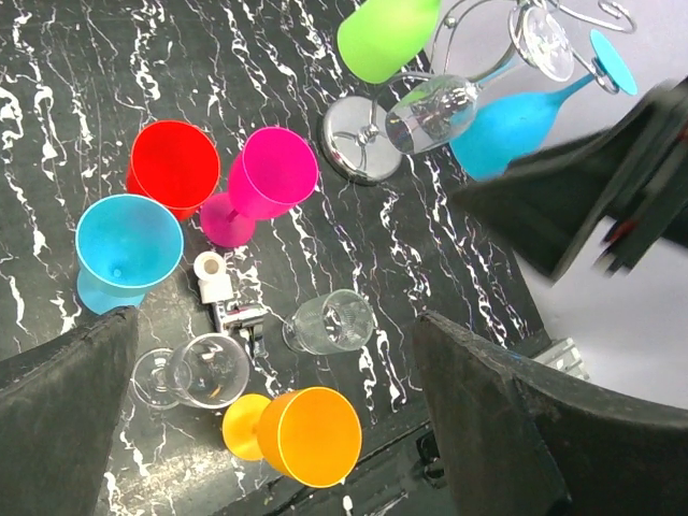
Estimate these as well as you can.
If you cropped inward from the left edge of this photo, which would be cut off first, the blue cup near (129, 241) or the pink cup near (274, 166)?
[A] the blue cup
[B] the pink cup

A

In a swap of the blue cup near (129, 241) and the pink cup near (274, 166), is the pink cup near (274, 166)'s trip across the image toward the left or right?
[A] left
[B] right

A

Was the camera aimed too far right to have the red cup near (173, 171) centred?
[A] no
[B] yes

B

